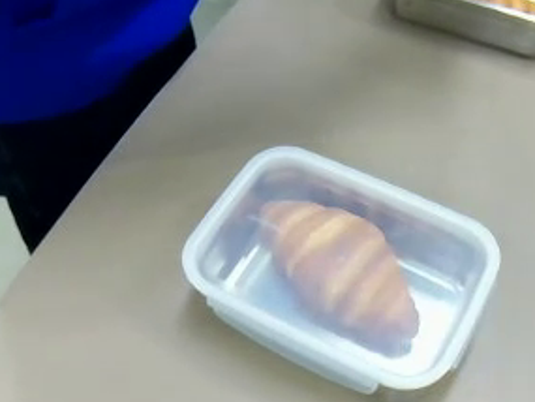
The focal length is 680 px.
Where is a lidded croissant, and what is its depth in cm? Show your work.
Location: (336, 269)
Endpoints: (295, 201), (401, 354)
Apparent span = √((401 - 295)² + (354 - 201)²) = 186 px
Real span ≈ 13.5 cm
Depth = focal length × real span / apparent span = 680 × 13.5 / 186 = 49.4 cm
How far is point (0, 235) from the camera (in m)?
1.690
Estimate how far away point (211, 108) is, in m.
0.594
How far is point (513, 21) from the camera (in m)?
0.568
